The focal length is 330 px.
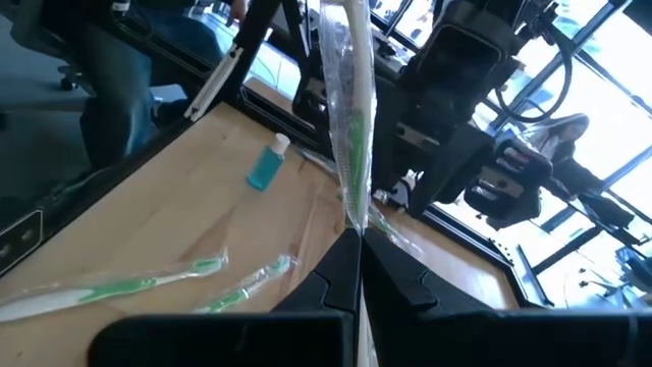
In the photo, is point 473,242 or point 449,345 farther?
point 473,242

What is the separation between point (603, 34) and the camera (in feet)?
10.049

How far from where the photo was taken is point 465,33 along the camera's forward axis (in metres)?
0.206

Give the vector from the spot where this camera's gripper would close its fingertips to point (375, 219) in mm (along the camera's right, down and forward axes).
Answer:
(68, 48, 498)

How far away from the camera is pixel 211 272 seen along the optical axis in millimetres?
349

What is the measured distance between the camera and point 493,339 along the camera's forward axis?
36 millimetres

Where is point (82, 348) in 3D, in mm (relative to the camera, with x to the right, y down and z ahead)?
(-190, 125, 248)

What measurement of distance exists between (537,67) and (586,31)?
0.494 m

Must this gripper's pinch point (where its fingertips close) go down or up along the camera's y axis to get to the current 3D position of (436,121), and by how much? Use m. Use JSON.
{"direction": "up", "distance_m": 0.061}

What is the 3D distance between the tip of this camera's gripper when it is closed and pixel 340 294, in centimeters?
4.6

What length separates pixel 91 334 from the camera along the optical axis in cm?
25.6

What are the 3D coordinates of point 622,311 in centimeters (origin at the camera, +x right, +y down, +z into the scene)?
(3.2, 1.4, 3.6)

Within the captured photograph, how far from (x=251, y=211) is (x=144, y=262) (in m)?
0.154

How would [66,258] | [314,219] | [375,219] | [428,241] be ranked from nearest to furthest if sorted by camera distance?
[66,258]
[314,219]
[375,219]
[428,241]

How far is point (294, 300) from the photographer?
0.062 m

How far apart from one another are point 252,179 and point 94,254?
0.224 m

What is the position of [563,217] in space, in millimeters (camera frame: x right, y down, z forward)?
(2439, 364, 3457)

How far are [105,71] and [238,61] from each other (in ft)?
1.583

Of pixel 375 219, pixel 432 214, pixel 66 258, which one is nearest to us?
pixel 66 258

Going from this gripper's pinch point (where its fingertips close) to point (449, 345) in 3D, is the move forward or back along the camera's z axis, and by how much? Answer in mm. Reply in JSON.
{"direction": "back", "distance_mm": 65}

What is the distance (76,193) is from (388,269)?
0.373 metres

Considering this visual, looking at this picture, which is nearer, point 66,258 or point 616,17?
point 66,258

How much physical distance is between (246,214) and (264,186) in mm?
63

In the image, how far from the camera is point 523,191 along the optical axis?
22.6 centimetres

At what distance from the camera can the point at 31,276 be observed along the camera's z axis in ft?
0.857

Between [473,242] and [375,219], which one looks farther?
[473,242]

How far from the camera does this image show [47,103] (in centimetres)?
134.4
